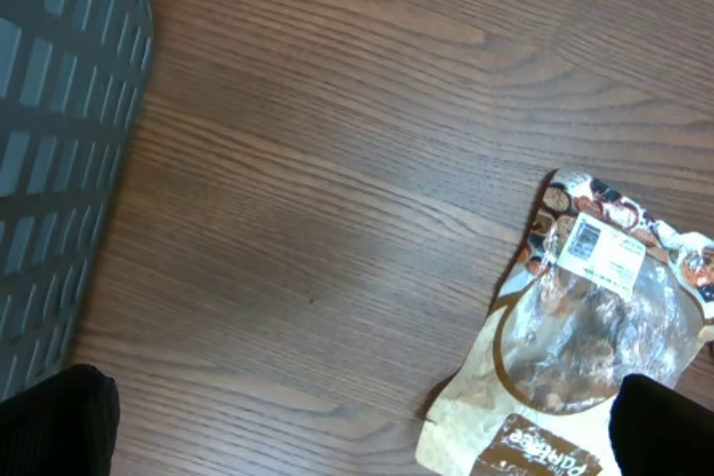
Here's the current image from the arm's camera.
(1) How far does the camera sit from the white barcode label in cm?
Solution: 34.7 centimetres
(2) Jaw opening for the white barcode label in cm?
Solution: 5.0 centimetres
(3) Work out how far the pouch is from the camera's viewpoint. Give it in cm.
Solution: 34.4 centimetres
